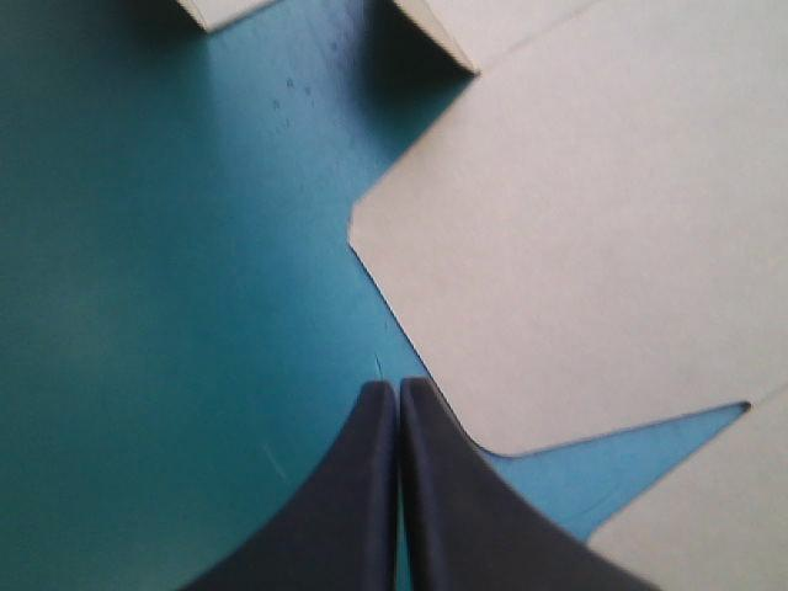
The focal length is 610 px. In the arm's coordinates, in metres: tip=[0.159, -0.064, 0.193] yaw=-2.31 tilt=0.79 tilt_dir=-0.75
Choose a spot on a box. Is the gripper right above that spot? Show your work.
Box: at (579, 246)
Where the gripper would land: (395, 482)
Gap right in the image ≈ 0.083 m
Gap up in the image ≈ 0.095 m
Image right, in the arm's axes = (cos(yaw), sin(yaw)) = (cos(-2.31), sin(-2.31)) = (-0.674, -0.739)
Image up, in the arm's axes = (-sin(yaw), cos(yaw)) = (0.739, -0.674)
Move = gap right · image right + gap up · image up = 0.083 · (-0.674, -0.739) + 0.095 · (0.739, -0.674) = (0.014, -0.125) m
Goal = tip + move = (0.159, -0.064) + (0.014, -0.125) = (0.173, -0.189) m
Distance to move = √(0.014² + (-0.125)²) = 0.126 m
Lined up (within 0.02 m)? 0.126 ≥ 0.02, so no
